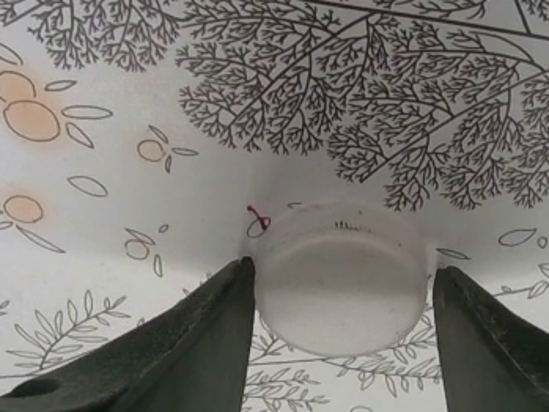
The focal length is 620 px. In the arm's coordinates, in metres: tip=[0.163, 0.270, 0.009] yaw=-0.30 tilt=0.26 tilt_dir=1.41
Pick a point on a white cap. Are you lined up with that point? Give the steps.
White cap: at (345, 280)
Spot straight below the gripper: (341, 275)
Gap right in the image ≈ 0.001 m
Gap up in the image ≈ 0.006 m
Image right, in the arm's axes = (cos(yaw), sin(yaw)) = (cos(-0.30), sin(-0.30)) = (0.955, -0.296)
Image up, in the arm's axes = (-sin(yaw), cos(yaw)) = (0.296, 0.955)
Move = gap right * image right + gap up * image up = 0.001 * (0.955, -0.296) + 0.006 * (0.296, 0.955) = (0.003, 0.005) m
New position = tip + move = (0.163, 0.270) + (0.003, 0.005) = (0.166, 0.275) m
Distance to move = sqrt(0.003^2 + 0.005^2) = 0.006 m
Lined up (within 0.02 m)? 0.006 < 0.02, so yes
